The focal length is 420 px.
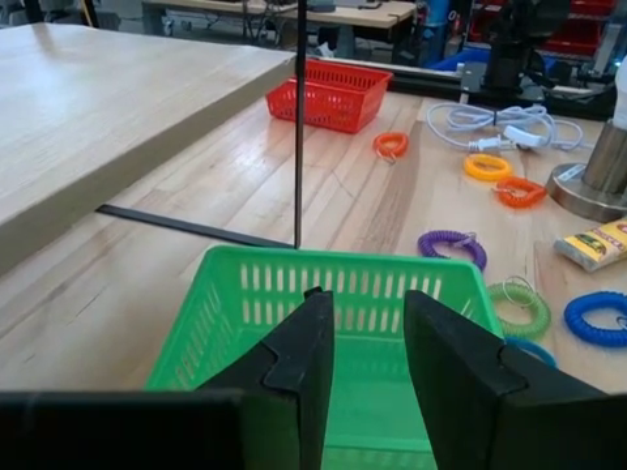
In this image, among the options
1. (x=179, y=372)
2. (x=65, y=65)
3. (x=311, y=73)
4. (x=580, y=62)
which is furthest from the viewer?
(x=580, y=62)

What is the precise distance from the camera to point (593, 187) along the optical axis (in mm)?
401

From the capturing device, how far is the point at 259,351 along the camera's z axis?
0.072m

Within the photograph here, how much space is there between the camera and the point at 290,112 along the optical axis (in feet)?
1.872

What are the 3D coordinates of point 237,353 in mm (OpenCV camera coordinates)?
(-46, 72, 258)

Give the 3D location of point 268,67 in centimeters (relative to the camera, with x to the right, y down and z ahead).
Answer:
(-2.5, -9.3, 23.6)

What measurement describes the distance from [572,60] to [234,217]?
13.718ft

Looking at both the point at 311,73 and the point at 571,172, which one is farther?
the point at 311,73

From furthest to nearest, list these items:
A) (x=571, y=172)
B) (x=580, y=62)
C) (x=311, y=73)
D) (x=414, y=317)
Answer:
(x=580, y=62) > (x=311, y=73) > (x=571, y=172) > (x=414, y=317)

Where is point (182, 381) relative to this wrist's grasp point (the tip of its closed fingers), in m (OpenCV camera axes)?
(-0.076, 0.048, 0.089)

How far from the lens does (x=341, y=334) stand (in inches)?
10.49

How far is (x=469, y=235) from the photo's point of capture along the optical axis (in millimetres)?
351

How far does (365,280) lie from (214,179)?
0.825ft

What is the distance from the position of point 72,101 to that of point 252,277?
125 mm

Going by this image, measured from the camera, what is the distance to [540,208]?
404mm

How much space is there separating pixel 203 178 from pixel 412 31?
242.5 cm

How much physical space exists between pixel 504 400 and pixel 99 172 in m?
0.127

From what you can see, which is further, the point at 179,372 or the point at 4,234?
the point at 179,372

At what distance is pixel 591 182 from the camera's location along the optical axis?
1.321ft

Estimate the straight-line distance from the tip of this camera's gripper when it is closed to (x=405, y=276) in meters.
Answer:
0.139

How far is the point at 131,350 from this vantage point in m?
0.261

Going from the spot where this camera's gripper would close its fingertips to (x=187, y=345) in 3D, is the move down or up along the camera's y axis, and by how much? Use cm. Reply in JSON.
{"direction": "down", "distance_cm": 3.3}

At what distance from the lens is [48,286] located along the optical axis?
12.12 inches

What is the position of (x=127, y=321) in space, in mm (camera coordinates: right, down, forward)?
(-121, 57, 281)

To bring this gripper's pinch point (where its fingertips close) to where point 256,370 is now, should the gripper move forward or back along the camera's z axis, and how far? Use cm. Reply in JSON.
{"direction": "back", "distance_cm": 4.3}

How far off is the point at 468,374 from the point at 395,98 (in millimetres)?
664

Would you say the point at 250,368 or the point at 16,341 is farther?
the point at 16,341
